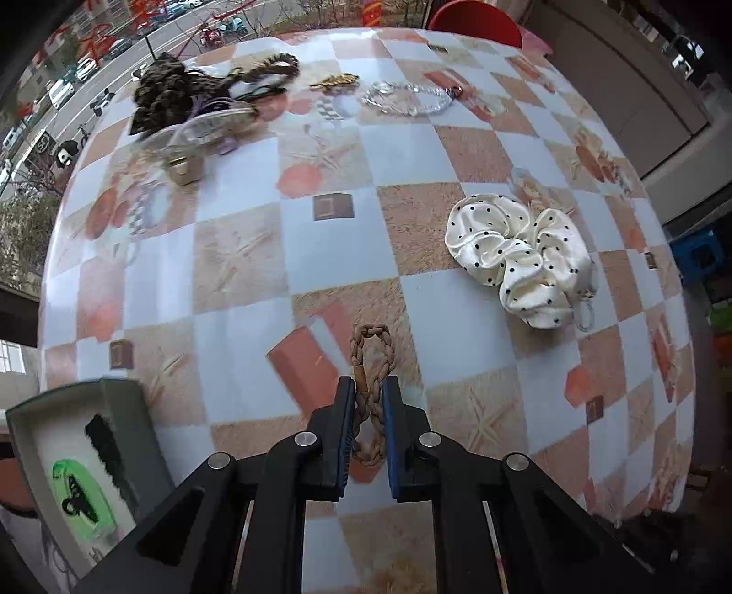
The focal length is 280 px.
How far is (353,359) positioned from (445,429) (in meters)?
0.069

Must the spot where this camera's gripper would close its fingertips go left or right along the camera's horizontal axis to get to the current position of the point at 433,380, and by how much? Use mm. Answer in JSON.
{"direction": "right", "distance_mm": 37}

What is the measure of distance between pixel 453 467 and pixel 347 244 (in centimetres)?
13.6

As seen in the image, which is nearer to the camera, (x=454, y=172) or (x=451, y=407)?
(x=451, y=407)

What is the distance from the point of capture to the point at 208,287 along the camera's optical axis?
0.153 metres

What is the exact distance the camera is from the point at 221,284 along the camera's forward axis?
0.154 meters

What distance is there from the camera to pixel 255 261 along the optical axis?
15.9 centimetres

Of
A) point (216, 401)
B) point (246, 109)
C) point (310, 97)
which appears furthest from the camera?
point (310, 97)

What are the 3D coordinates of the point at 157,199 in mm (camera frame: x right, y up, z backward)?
(-165, 88, -161)

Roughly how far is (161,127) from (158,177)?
6.5 cm

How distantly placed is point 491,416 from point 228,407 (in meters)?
0.156

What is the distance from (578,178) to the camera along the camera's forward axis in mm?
209

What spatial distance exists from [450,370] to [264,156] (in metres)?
0.197

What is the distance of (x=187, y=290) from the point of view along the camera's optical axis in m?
0.151

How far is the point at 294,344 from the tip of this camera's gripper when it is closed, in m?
0.049

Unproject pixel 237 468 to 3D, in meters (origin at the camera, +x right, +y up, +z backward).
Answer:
(-0.039, -0.046, -0.067)

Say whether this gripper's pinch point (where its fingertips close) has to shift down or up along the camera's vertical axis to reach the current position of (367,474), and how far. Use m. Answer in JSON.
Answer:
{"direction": "down", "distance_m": 0.057}

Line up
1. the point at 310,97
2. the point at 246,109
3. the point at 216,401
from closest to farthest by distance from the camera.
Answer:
the point at 216,401 < the point at 246,109 < the point at 310,97

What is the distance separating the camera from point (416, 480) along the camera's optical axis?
6.6 cm

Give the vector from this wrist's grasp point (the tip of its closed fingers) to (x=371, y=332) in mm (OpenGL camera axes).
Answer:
(1, 25, -14)

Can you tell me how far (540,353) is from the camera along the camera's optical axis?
165 millimetres

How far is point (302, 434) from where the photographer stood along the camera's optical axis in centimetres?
7.9

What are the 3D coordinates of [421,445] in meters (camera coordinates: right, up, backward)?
(0.015, -0.039, -0.076)

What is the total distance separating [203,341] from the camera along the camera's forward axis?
14.6 centimetres

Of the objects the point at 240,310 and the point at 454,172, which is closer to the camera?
the point at 240,310

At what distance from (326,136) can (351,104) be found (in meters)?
0.050

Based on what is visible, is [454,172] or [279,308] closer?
[279,308]
